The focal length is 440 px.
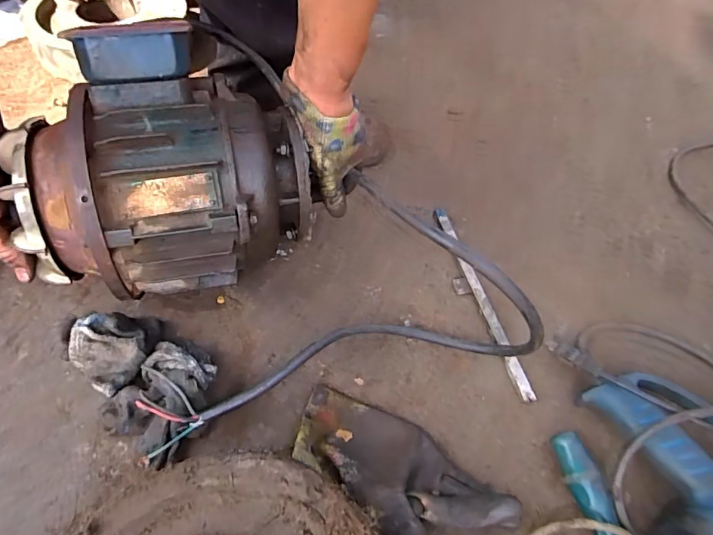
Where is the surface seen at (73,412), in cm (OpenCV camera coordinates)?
(-26.4, 13.5, 39.5)

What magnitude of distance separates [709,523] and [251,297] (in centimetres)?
43.9

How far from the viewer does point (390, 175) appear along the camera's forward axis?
0.624m

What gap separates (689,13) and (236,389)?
1.302 meters

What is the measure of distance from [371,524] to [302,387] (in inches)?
6.05

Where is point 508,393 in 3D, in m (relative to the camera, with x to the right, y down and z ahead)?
(0.154, 0.129, 0.464)

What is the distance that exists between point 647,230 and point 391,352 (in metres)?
0.413

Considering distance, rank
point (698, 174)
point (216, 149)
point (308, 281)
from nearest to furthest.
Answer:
point (216, 149)
point (308, 281)
point (698, 174)

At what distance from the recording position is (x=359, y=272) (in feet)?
1.751

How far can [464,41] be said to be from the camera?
2.943ft

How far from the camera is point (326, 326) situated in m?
0.477

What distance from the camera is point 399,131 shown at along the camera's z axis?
0.694 meters

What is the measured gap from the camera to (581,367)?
45.7 centimetres

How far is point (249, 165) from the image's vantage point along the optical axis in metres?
0.373

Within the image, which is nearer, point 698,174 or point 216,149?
point 216,149

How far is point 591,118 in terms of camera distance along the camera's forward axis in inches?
29.52

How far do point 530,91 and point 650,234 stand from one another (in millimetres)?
343

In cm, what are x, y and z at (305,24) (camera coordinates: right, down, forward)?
(-4.3, -20.1, 36.3)

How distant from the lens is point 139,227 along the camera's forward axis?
0.351m

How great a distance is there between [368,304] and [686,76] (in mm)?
834

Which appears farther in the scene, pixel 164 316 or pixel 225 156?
pixel 164 316

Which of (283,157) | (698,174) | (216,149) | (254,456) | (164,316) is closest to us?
(254,456)
